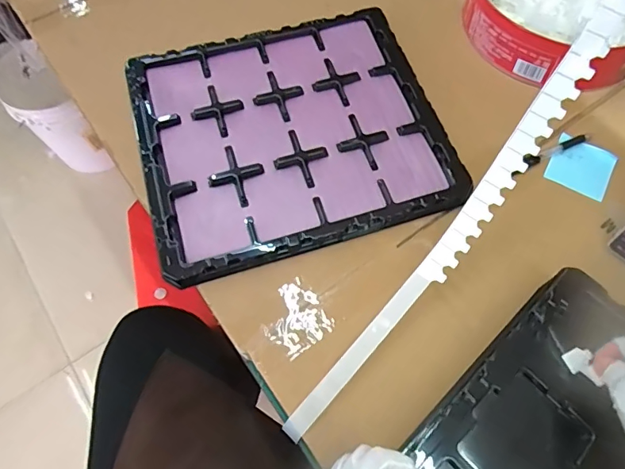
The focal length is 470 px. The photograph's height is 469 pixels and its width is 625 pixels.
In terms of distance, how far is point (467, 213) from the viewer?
49.1 cm

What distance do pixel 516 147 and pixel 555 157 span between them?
0.180m

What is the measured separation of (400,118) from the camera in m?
0.610

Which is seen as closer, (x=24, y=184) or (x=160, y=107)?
(x=160, y=107)

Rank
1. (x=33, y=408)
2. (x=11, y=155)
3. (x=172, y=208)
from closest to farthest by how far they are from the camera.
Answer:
(x=172, y=208) < (x=33, y=408) < (x=11, y=155)

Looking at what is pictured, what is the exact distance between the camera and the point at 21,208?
4.665 ft

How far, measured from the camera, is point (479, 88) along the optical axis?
0.626m

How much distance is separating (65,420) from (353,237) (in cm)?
96.5

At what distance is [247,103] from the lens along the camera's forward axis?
0.633 metres

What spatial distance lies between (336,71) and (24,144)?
3.648 feet

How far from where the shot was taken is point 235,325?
0.520 meters

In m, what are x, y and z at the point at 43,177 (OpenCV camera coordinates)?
(-0.780, -0.168, 1.424)

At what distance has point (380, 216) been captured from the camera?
1.797 feet

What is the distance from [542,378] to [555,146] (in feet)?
1.054

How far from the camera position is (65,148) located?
4.398ft

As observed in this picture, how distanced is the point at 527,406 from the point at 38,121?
49.88 inches

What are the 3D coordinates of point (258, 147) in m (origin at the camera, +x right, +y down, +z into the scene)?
(-0.067, -0.111, 0.601)

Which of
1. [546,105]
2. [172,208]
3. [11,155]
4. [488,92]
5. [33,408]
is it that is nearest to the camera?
[546,105]

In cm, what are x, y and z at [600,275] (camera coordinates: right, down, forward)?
(33.3, 4.8, 52.6)

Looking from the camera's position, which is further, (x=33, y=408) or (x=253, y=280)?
(x=33, y=408)

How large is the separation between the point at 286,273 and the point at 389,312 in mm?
124

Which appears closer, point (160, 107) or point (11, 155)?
point (160, 107)

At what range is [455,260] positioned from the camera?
492 millimetres
